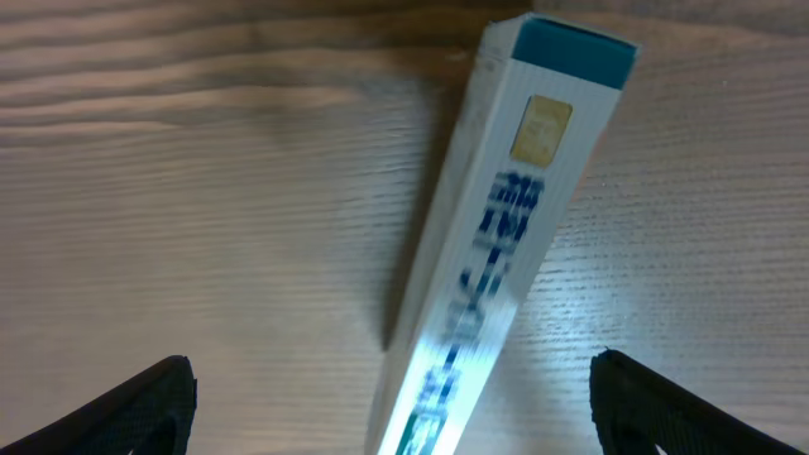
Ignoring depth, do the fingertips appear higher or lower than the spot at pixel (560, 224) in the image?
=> In the image, the fingertips appear lower than the spot at pixel (560, 224).
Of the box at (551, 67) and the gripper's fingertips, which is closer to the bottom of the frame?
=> The gripper's fingertips are closer to the bottom edge than the box at (551, 67).
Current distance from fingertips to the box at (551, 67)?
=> The box at (551, 67) is 7.1cm away.
